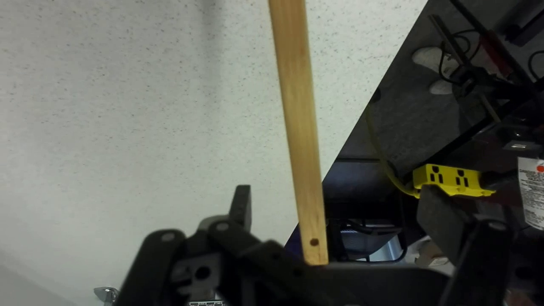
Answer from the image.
1. How far away does the floor near 408,123 sit from the point where this was shot? Roughly is fine. Tell me briefly.
The floor near 408,123 lies at roughly 158 centimeters from the camera.
2. Estimate depth: pixel 276,171. Roughly is fine. Tell me briefly.
Pixel 276,171 has a depth from the camera of 42 centimeters.
3. Compute the norm of the vector from the floor near 408,123 to pixel 41,66. Roughly is fine. Tell me briefly.
A string stretched from the floor near 408,123 to pixel 41,66 would measure 158 centimeters.
4. Please estimate how far pixel 370,64 lies from pixel 147,43. Roughly is fine. Tell me briefly.
Pixel 370,64 and pixel 147,43 are 19 centimeters apart.
